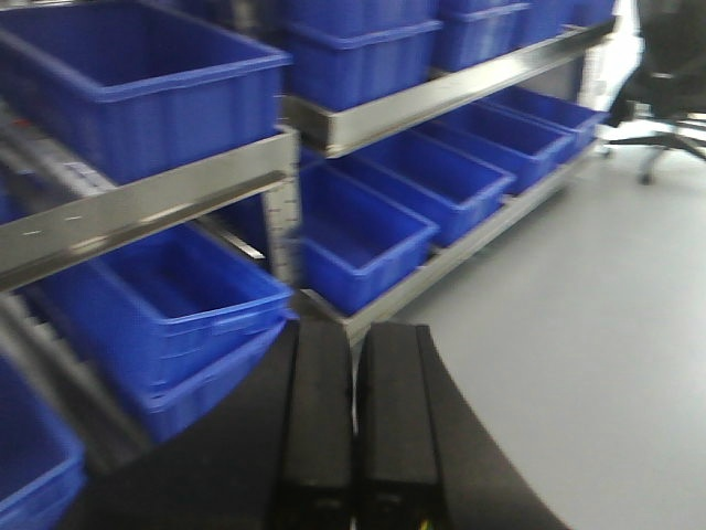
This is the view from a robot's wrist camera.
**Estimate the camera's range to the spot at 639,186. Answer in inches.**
102.1 in

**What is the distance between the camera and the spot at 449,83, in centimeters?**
145.0 cm

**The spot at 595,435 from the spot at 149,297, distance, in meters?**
1.184 m

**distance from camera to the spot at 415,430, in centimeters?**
8.5 cm

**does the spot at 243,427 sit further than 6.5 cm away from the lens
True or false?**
true

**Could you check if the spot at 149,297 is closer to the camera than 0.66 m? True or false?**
false

